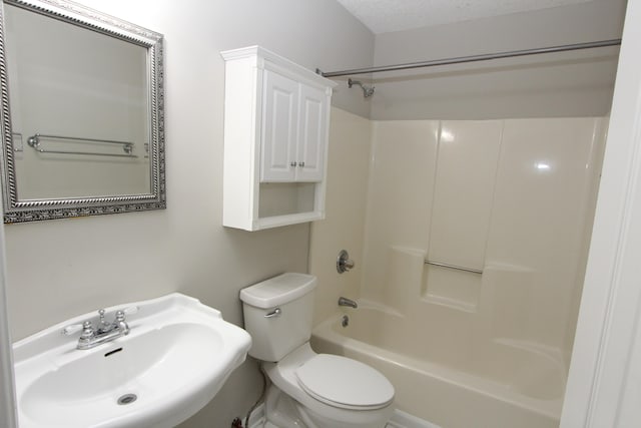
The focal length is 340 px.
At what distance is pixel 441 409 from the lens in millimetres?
1722

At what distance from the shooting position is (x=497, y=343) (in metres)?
2.26

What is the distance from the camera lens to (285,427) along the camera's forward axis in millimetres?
1810

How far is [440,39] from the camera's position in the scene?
96.4 inches

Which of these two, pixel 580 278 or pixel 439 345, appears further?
pixel 439 345

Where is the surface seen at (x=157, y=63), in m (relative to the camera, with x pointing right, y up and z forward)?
(-0.57, 0.53, 1.20)

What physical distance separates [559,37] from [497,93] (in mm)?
444

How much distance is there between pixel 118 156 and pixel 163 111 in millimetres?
227

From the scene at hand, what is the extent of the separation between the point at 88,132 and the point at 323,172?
1.07m

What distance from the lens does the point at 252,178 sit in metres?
1.43

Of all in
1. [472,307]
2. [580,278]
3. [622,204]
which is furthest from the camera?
[472,307]

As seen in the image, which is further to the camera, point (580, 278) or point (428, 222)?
point (428, 222)

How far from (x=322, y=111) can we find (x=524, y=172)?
4.60ft

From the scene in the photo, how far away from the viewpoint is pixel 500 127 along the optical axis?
2.26 m

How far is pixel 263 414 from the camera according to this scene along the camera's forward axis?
73.7 inches

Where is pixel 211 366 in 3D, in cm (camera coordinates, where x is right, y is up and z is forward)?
(-32, -44, 100)

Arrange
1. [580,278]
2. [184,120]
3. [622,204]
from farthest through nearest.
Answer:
[580,278]
[184,120]
[622,204]

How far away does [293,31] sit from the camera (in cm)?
181

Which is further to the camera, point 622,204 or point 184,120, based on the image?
point 184,120

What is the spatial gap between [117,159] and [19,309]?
1.68ft

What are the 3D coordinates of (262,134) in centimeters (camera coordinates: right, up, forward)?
(-24, 33, 143)

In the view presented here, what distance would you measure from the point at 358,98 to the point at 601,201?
7.12 feet

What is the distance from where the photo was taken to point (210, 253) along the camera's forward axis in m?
1.50
